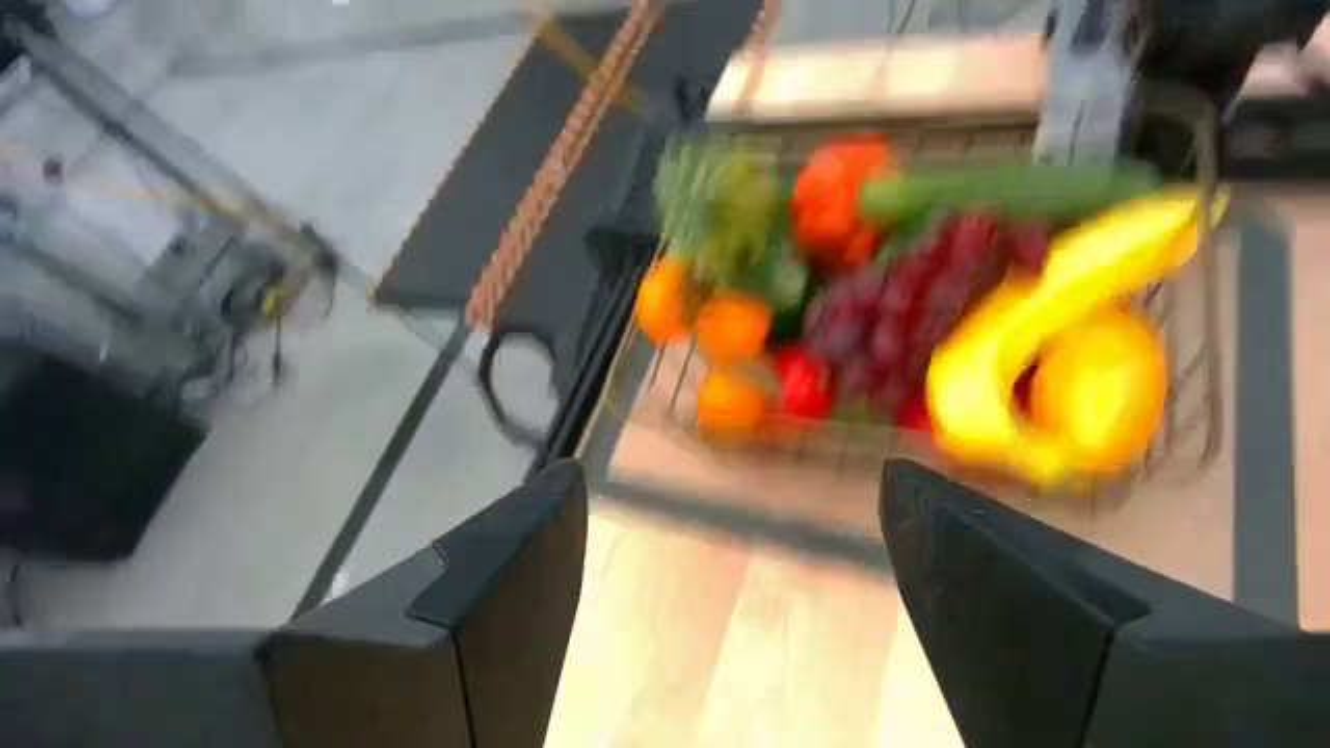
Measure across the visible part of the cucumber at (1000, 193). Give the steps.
Actual size ≈ 14.0 cm
Opposite edges: (861, 195), (1147, 191)
Size in the image = √((1147 - 861)² + (195 - 191)²) = 286 px
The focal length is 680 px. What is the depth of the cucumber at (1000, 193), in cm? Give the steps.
Distance from the camera = focal length · actual size / size in the image = 680 · 14.0 / 286 = 33.3 cm
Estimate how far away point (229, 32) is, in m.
4.096
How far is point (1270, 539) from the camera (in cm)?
33.3
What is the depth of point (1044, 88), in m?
0.506
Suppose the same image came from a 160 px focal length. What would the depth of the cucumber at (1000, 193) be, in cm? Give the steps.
Distance from the camera = focal length · actual size / size in the image = 160 · 14.0 / 286 = 7.8 cm
